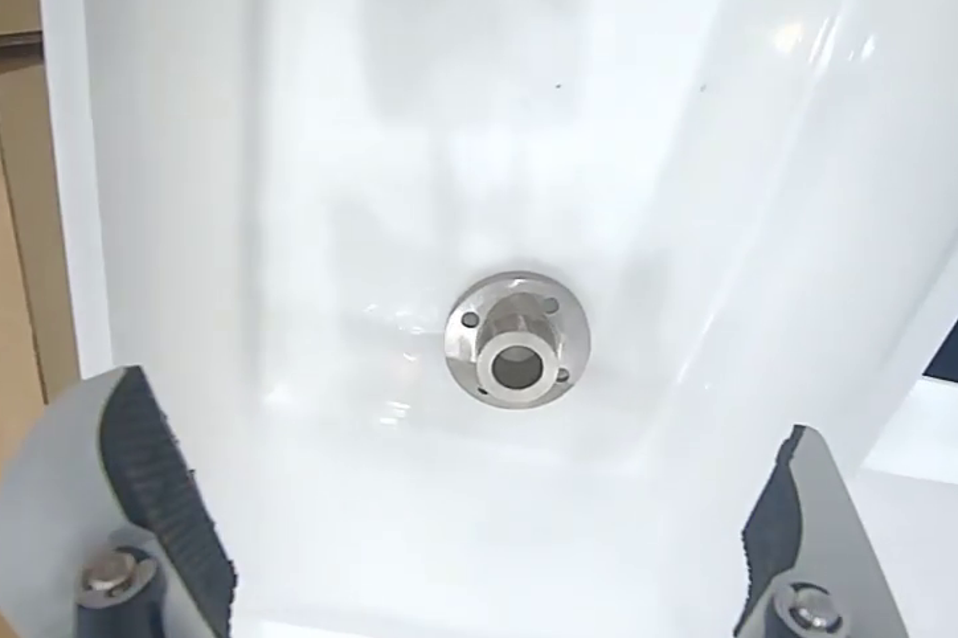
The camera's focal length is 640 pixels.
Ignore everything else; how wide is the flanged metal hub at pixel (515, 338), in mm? approximately 56 millimetres
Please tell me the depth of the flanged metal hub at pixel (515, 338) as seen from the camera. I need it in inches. approximately 8.8 inches
